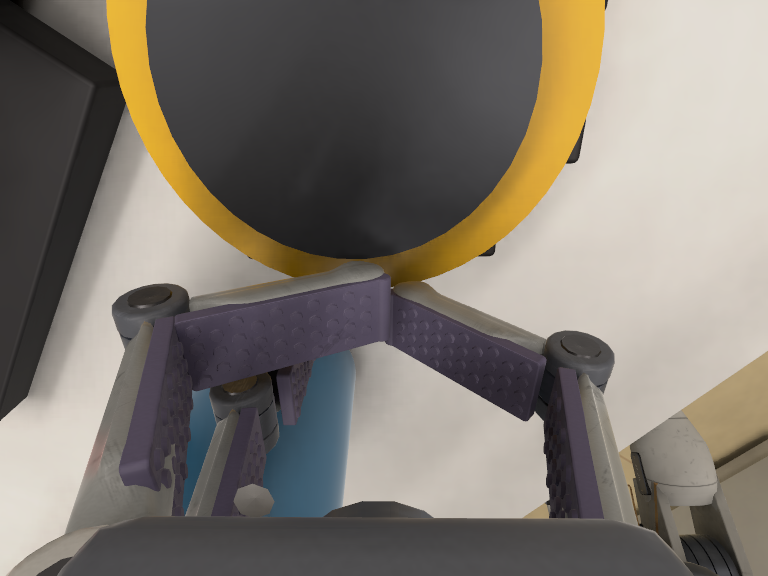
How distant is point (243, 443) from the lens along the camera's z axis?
0.293 ft

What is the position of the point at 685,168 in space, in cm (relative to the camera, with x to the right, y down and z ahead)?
(13.1, -5.2, 18.3)

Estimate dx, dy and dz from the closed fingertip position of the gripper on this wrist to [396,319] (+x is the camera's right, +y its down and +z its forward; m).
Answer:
(0.004, 0.004, -0.010)

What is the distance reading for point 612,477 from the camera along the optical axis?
6.8cm

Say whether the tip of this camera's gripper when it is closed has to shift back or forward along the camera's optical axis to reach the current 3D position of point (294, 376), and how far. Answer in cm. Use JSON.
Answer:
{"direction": "back", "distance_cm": 2.2}

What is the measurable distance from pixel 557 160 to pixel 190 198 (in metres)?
0.100

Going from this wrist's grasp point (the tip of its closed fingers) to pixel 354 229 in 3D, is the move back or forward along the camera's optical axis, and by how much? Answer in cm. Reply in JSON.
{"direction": "back", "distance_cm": 3.0}

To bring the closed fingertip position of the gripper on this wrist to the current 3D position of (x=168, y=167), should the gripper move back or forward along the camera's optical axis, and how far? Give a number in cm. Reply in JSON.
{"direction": "back", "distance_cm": 1.8}

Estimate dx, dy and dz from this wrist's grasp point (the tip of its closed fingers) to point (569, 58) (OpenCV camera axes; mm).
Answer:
(43, -58, -35)

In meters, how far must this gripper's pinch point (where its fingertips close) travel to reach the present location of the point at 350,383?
0.101

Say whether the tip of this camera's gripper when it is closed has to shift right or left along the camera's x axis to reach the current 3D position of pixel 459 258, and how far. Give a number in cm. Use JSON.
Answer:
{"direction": "right", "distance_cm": 2.2}

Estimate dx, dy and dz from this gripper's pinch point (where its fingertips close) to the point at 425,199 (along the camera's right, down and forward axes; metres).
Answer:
(0.010, -0.026, -0.035)

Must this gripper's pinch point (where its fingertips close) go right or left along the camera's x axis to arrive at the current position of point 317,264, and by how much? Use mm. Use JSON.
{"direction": "left", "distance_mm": 20}

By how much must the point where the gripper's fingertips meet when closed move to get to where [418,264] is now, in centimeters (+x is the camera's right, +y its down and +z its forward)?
(1.0, -1.2, -0.8)

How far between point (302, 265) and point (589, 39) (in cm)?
9.2

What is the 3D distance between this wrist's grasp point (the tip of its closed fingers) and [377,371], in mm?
121

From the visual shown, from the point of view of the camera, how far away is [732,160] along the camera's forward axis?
180 mm

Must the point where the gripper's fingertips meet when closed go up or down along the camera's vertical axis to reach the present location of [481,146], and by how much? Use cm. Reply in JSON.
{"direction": "up", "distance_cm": 3.6}

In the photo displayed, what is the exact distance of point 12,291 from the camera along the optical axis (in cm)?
19.9
